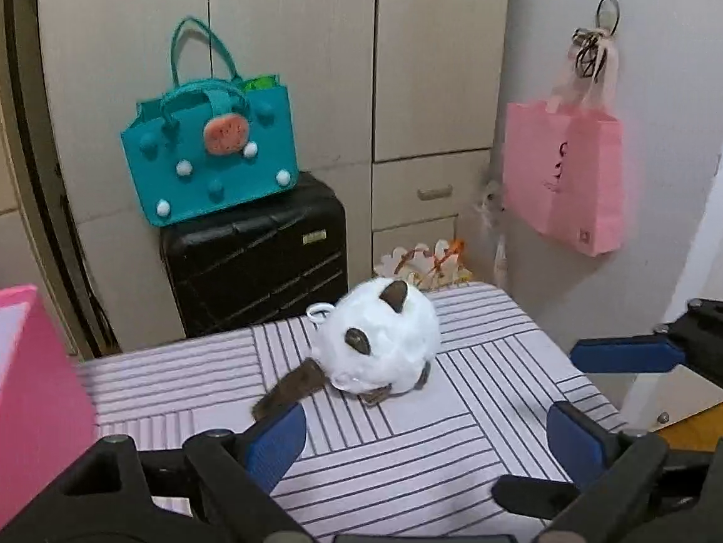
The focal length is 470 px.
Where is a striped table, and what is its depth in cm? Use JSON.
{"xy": [416, 463], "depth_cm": 27.0}
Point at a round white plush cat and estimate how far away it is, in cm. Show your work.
Location: (381, 344)
Edge pixels: (312, 340), (440, 333)
Size in pixels = sqrt((440 - 312)^2 + (340 - 333)^2) = 128 px
True size ≈ 8.3 cm
Distance = focal length * true size / size in pixels = 470 * 8.3 / 128 = 30.5 cm
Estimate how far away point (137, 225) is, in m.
0.854
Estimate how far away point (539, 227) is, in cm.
96.3
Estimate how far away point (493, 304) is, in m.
0.408
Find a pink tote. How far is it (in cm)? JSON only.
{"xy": [567, 175], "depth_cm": 86.2}
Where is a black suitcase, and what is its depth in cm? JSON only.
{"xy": [257, 262], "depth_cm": 80.8}
